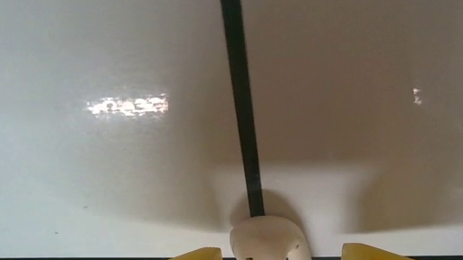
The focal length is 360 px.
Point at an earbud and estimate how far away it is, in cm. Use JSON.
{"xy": [264, 241], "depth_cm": 9.5}
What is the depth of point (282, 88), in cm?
7.7
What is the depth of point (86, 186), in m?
0.096
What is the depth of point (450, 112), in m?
0.078
